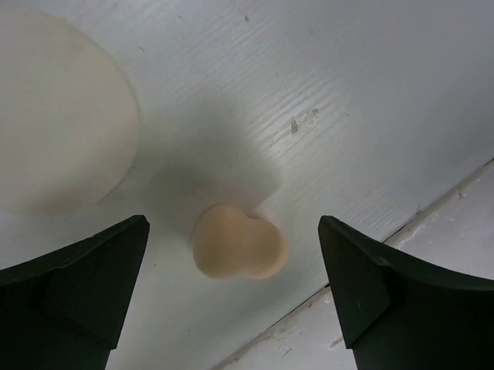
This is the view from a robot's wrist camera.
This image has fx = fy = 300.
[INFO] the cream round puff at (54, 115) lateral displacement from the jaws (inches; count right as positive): -3.3
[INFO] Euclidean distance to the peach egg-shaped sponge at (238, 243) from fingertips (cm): 1.7
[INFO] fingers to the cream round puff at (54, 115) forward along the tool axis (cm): 3.4
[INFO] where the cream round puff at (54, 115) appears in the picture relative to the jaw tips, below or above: above
